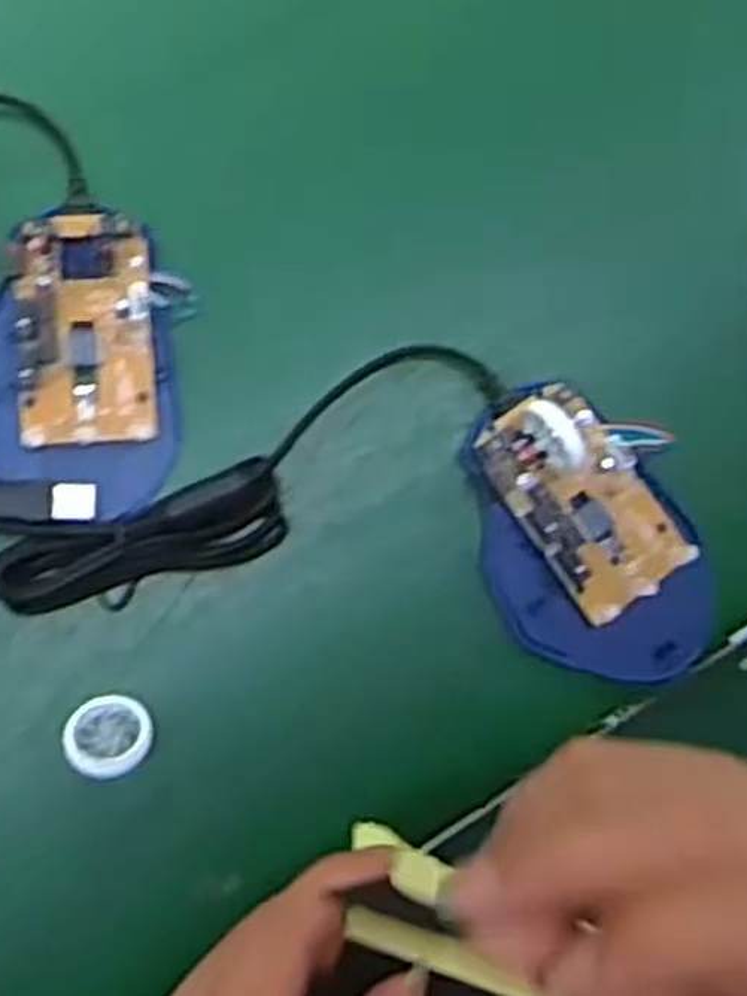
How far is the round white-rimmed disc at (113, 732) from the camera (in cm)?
35.3
